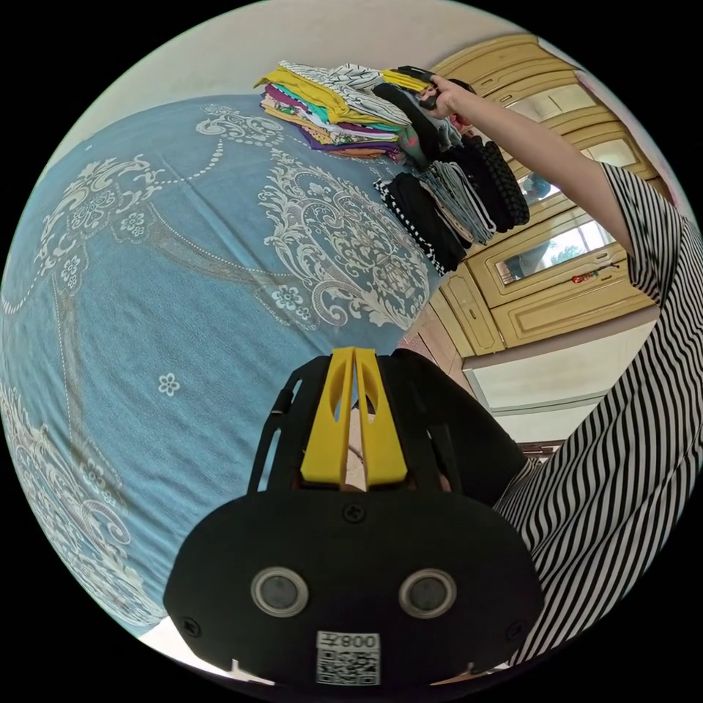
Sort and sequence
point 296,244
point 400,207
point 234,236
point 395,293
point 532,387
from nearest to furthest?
1. point 234,236
2. point 296,244
3. point 395,293
4. point 400,207
5. point 532,387

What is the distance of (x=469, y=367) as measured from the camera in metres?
2.705

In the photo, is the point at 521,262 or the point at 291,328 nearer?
the point at 291,328

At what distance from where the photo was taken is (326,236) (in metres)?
0.520

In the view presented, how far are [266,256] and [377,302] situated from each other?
0.313 m

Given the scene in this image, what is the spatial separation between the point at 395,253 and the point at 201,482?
0.836 metres

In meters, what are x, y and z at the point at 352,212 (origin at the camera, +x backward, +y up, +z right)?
(-0.615, 0.511, -0.007)

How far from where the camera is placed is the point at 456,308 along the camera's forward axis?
2.378 m

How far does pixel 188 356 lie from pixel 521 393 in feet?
10.921

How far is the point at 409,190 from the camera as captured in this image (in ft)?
2.524

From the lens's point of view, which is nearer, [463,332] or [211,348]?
[211,348]

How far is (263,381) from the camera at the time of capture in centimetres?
35.2

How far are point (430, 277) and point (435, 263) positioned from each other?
0.105 m

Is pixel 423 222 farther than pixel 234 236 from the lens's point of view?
Yes

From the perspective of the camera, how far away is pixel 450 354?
8.867ft

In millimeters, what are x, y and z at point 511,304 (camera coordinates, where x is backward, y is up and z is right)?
(-1816, 599, 1714)

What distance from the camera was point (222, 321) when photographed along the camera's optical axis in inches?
13.03

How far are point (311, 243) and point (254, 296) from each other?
0.743ft

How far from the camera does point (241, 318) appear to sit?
35.2cm

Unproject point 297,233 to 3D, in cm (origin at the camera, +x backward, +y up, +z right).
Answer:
(-46.6, 32.5, -14.8)

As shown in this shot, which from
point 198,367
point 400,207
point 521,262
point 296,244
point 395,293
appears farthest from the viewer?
point 521,262

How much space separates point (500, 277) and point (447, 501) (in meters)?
2.433

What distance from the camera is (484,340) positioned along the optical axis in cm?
242.2
